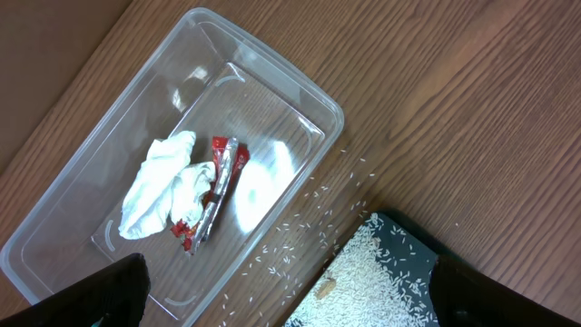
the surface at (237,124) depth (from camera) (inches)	14.4
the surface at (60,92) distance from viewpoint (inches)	15.2
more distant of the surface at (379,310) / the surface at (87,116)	surface at (87,116)
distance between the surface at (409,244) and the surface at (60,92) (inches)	18.9
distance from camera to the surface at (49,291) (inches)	11.1
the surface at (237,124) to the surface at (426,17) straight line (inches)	10.3
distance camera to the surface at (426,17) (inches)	13.8
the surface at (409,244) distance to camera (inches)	12.9
